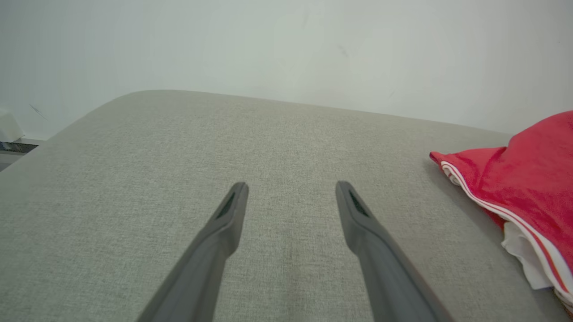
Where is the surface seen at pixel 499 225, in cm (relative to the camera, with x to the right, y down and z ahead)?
(21.5, 5.5, 21.2)

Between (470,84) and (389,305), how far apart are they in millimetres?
763

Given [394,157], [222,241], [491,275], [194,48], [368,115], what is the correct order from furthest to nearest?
[194,48] > [368,115] > [394,157] > [491,275] > [222,241]

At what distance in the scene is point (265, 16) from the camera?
506 millimetres

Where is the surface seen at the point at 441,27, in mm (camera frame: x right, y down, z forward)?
(373, -347, 512)

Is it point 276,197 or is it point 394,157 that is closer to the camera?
point 276,197

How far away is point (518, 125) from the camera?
655mm

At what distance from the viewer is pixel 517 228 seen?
196mm

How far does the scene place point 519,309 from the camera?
15.7cm

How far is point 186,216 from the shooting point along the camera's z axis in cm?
18.4

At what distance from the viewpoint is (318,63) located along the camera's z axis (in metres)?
0.564

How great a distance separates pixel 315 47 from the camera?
0.542m

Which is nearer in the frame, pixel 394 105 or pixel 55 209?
pixel 55 209

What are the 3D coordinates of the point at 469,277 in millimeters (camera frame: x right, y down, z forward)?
(149, 87, 172)

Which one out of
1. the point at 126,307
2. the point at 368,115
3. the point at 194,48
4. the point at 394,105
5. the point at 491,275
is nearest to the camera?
the point at 126,307

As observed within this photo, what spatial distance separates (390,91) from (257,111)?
1.425 feet

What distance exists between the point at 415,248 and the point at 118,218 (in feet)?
0.827

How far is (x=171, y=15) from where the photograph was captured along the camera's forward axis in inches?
19.79

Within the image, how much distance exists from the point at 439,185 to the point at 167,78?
2.169ft

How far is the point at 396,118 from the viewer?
0.412 metres

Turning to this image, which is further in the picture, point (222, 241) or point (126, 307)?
point (126, 307)

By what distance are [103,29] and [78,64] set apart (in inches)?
5.34

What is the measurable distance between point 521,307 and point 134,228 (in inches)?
12.24
